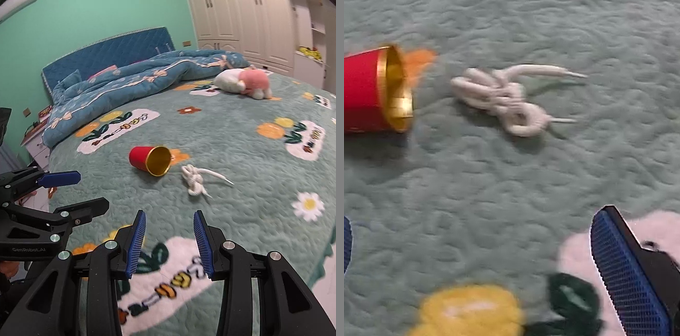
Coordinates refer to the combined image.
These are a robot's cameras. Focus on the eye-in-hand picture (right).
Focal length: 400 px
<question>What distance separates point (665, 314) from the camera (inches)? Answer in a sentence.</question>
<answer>Point (665, 314) is at a depth of 3.1 inches.</answer>
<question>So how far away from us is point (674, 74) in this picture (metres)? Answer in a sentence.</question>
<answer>Point (674, 74) appears at a camera distance of 0.349 metres.</answer>
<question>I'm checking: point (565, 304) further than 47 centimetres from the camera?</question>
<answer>no</answer>
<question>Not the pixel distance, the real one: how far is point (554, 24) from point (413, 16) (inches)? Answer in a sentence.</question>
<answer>The straight-line distance between point (554, 24) and point (413, 16) is 5.5 inches.</answer>
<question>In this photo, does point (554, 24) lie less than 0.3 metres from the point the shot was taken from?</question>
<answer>no</answer>
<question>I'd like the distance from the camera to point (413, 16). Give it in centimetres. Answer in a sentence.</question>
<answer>Point (413, 16) appears at a camera distance of 36.2 centimetres.</answer>
